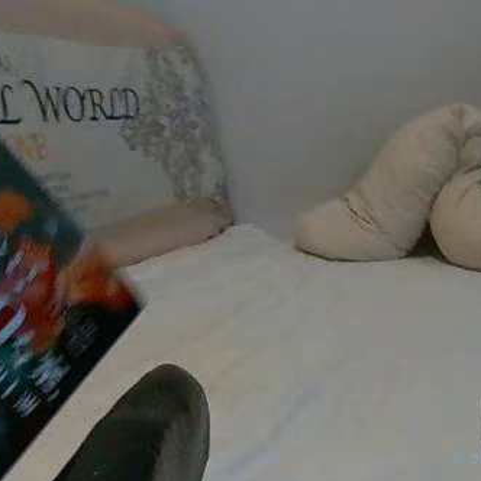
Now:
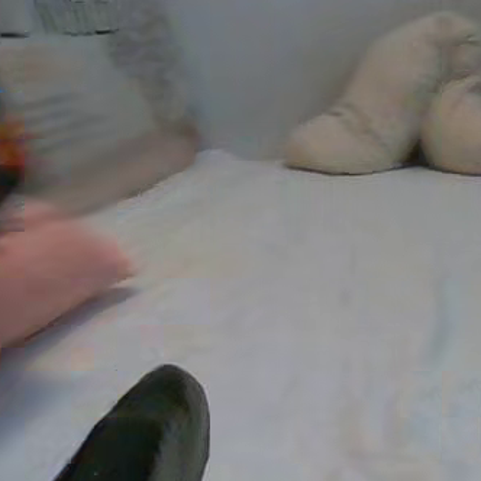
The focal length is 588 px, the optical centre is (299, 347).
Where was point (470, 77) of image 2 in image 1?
[480, 170]
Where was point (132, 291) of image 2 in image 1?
out of view
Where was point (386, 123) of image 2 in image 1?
[390, 212]
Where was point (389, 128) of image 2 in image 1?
[393, 216]
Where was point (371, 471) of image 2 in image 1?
out of view
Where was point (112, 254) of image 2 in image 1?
out of view
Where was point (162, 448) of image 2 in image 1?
on the gripper
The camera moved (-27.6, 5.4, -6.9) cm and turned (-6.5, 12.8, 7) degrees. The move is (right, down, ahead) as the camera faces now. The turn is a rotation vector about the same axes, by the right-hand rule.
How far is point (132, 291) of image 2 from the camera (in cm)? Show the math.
Same point in image 1: out of view, so can't triangulate
Depth ≈ 60.0 cm
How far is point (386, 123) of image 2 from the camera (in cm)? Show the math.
Same point in image 1: (390, 212)
Lens distortion: small
Corrected for the turn = (390, 212) rotated by (6.5, -12.8, -7) degrees = (237, 138)
Shift in x = 237 - 386 = -149 px
Pixels from centre = 237 - 299 = -62 px
Depth = (focal length × move right - pixels from centre × move ahead) / shift = (588 × (-27.6) - (-62) × (-6.9)) / (-149) = (-16228.8 - 427.8) / (-149) = -16656.6 / (-149) = 111.8 cm
